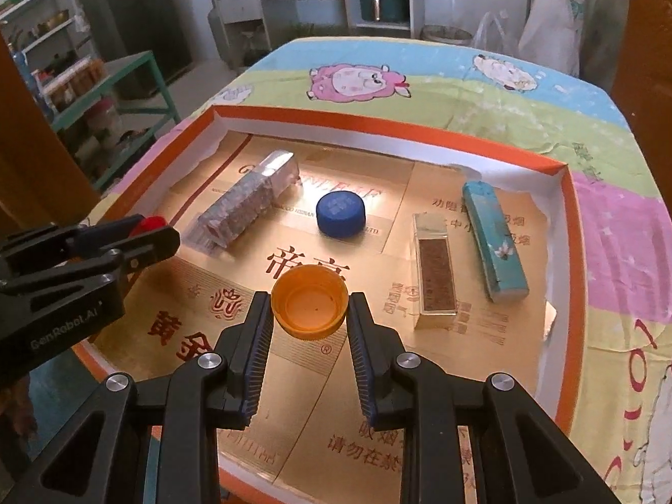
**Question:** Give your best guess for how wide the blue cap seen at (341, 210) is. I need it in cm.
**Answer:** 2.9 cm

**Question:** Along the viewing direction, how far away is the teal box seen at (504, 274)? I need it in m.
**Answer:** 0.139 m

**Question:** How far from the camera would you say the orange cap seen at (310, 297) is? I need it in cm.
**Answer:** 12.6 cm

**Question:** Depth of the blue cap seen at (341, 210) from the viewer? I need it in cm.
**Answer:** 18.2 cm

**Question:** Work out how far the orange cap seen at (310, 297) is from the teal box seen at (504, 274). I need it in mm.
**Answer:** 102 mm

